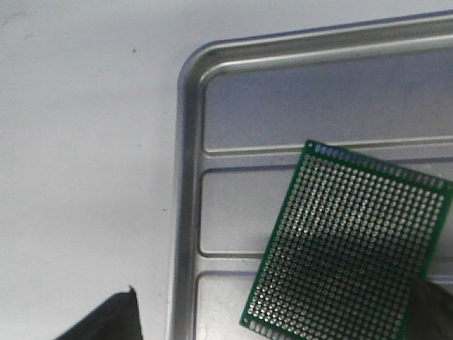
* **L/R of the tray near 190,219 w.r.t. gripper:** left
* **gripper advance to level with the tray near 190,219:** 7.6 cm
